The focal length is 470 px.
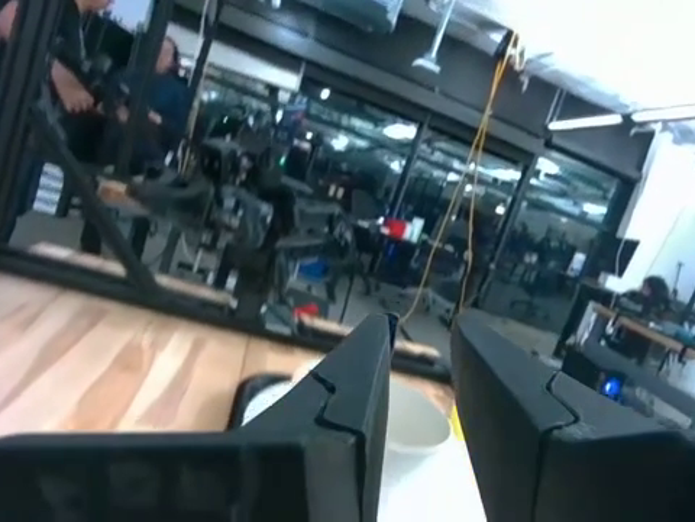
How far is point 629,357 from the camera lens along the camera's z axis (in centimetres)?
332.6

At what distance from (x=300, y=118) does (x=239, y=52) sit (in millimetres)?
683

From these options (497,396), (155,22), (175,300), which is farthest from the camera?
(155,22)

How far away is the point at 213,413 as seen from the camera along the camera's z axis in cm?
49.2

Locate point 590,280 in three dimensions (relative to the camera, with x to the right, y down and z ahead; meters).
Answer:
(2.100, 0.169, 3.912)

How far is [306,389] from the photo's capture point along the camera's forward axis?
0.233 ft

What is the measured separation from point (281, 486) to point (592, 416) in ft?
0.141

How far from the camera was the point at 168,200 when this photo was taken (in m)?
0.582

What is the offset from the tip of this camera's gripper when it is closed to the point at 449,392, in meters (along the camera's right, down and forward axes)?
(0.146, 0.194, 0.647)

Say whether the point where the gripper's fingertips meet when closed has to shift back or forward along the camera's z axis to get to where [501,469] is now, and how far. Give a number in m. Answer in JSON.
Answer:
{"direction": "back", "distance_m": 0.036}

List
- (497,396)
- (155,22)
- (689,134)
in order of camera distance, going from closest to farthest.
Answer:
1. (497,396)
2. (155,22)
3. (689,134)

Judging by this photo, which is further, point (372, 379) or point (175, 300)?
point (175, 300)

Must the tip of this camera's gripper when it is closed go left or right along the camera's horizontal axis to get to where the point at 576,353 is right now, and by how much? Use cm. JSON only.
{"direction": "right", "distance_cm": 164.3}

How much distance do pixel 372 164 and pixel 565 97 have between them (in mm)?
1879

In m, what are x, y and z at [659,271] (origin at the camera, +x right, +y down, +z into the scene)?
(2.532, 0.088, 3.607)

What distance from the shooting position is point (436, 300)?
408.7cm

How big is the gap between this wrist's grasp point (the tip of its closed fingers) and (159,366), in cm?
51.8

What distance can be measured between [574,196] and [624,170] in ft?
1.729

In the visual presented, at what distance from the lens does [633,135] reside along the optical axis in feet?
13.606

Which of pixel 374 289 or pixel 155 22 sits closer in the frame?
pixel 155 22

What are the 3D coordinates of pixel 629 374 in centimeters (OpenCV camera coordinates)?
(191.8, 77.5, 304.4)

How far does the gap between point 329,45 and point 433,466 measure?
3.965 meters

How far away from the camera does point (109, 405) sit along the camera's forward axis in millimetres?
457

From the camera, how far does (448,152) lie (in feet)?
13.588

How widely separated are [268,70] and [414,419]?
3.882m

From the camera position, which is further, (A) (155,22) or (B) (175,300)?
(A) (155,22)

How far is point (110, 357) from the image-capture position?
544mm
